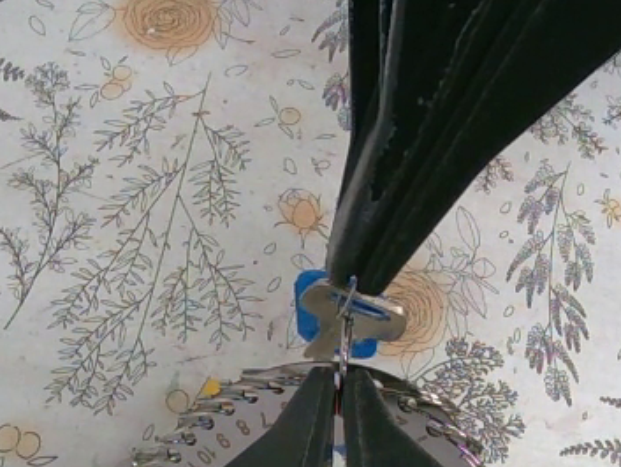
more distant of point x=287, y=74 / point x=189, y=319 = point x=287, y=74
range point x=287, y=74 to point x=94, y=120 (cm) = 8.5
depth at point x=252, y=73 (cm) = 31.3
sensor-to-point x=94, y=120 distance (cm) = 29.6
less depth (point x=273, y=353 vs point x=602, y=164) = point x=273, y=353
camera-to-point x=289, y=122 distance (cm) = 30.2
